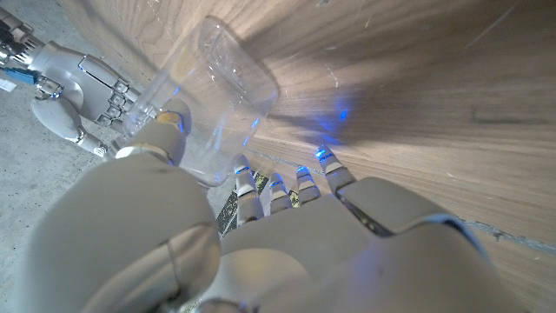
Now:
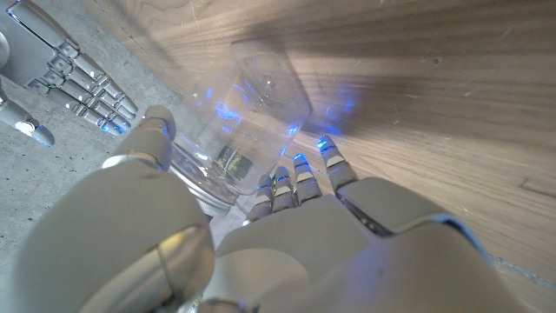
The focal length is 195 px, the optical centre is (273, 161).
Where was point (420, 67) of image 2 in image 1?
[320, 13]
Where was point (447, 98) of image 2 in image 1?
[356, 37]
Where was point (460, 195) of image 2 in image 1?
[432, 155]
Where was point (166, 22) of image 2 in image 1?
[160, 54]
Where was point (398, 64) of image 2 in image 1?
[305, 18]
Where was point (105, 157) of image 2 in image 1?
hidden
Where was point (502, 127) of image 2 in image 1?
[414, 50]
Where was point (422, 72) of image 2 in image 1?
[324, 18]
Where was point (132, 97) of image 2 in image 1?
hidden
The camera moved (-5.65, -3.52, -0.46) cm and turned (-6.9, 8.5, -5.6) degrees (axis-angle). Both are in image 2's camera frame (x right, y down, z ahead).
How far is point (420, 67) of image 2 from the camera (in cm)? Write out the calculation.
Same point in image 1: (320, 13)
Lens distortion: small, but non-square pixels can throw off triangulation
Depth by eye ~ 9.7 cm
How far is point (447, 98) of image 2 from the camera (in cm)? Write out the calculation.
Same point in image 1: (356, 37)
Lens distortion: small, but non-square pixels can throw off triangulation
Depth by eye ~ 10.0 cm
